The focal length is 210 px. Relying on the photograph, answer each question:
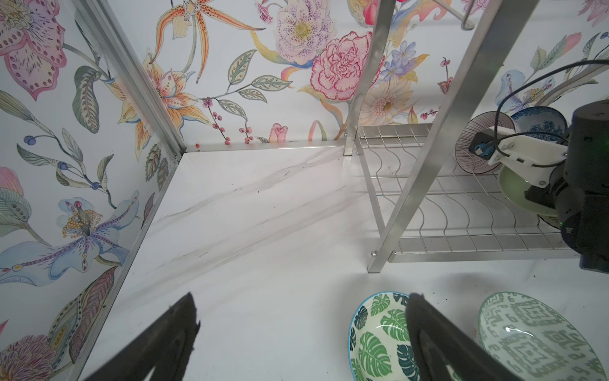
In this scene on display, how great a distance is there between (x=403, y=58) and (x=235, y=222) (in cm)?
47.7

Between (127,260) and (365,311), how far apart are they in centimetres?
46.2

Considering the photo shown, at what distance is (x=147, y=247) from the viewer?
1.292 ft

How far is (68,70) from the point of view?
335mm

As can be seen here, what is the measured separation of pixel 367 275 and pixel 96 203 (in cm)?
48.4

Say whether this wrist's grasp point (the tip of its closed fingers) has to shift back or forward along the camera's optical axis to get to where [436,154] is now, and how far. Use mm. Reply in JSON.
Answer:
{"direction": "forward", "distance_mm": 83}

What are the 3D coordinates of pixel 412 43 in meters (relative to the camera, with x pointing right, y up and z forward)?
(0.229, 0.274, 0.439)

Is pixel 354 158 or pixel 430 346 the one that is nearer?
pixel 430 346

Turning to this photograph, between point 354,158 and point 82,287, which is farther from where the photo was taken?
point 354,158

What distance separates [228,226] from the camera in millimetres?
414

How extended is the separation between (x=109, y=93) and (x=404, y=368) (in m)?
0.638

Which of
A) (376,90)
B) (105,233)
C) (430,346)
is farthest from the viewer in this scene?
(376,90)

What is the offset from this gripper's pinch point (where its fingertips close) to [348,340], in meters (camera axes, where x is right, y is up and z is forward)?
(0.056, -0.119, 0.157)

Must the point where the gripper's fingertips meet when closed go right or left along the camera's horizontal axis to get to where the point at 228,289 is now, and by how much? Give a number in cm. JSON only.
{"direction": "left", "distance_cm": 11.8}

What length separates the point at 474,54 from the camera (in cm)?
12.6

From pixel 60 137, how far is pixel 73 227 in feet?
0.432

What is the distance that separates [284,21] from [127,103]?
14.10 inches

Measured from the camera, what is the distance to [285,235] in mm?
399

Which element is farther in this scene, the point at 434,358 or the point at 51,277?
the point at 51,277

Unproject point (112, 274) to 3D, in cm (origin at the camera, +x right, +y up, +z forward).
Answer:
(-35.6, -15.8, 40.2)

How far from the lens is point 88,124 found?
1.201 feet

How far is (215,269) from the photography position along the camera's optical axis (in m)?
0.365

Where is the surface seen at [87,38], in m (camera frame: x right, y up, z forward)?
(-0.367, 0.235, 0.364)

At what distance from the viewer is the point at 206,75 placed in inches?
18.37

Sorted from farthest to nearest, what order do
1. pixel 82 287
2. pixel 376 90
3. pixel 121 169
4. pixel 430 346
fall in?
pixel 376 90 → pixel 121 169 → pixel 82 287 → pixel 430 346

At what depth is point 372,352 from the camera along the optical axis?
28.0 centimetres

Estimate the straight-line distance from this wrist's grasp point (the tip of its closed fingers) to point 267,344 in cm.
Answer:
26.1
